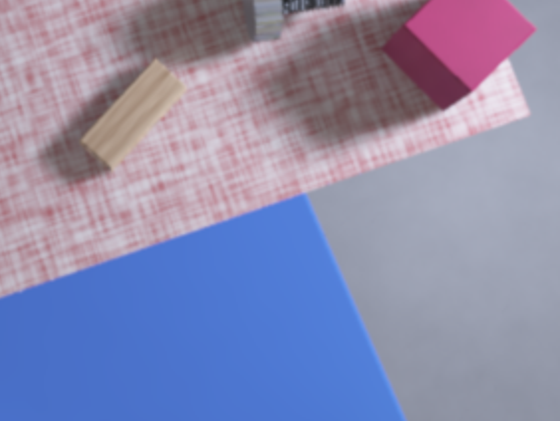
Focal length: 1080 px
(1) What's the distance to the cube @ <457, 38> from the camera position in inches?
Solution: The camera is 20.1 inches from the cube @ <457, 38>.
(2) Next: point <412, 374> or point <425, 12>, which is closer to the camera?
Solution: The nearer one is point <425, 12>.
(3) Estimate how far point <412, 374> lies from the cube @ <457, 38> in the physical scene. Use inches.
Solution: Approximately 29.3 inches.
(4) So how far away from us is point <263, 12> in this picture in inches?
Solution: 20.0 inches or so.
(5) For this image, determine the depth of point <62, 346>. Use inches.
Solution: 20.2 inches from the camera.
